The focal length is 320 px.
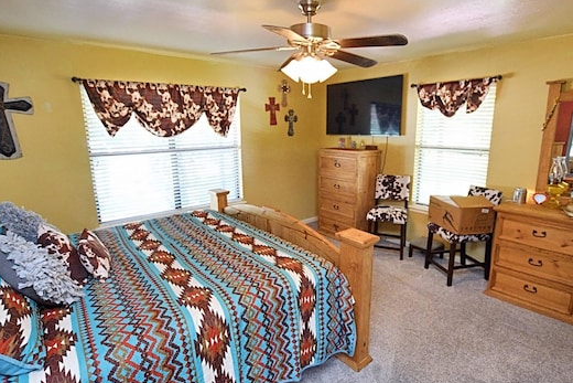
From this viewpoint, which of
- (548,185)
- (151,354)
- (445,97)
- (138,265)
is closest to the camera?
(151,354)

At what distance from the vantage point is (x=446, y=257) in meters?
3.53

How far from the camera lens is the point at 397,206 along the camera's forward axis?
13.0 ft

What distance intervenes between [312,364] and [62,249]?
146 cm

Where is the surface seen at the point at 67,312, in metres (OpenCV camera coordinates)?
(-0.95, 0.53, 1.48)

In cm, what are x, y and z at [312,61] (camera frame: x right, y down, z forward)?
(16, -80, 197)

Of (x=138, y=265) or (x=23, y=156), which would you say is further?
(x=23, y=156)

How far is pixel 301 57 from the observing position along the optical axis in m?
1.98

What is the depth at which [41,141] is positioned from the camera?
9.74 ft

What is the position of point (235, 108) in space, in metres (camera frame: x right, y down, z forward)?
(-0.60, -0.99, 3.90)

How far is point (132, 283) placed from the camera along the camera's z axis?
5.67 feet

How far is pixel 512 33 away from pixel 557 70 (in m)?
0.52

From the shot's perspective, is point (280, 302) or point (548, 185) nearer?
point (280, 302)

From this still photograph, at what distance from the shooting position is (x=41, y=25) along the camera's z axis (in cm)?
249

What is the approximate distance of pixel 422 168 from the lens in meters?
3.74

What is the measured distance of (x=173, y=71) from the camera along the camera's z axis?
11.3 feet

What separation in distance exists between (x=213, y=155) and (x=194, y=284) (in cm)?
247

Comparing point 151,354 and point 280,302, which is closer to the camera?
point 151,354

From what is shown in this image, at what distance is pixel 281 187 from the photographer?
14.9ft

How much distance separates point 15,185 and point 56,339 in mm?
2252

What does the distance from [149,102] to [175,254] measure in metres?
1.89

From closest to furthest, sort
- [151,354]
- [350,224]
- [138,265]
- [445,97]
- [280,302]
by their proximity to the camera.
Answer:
[151,354]
[280,302]
[138,265]
[445,97]
[350,224]

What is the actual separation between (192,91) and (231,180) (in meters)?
1.16
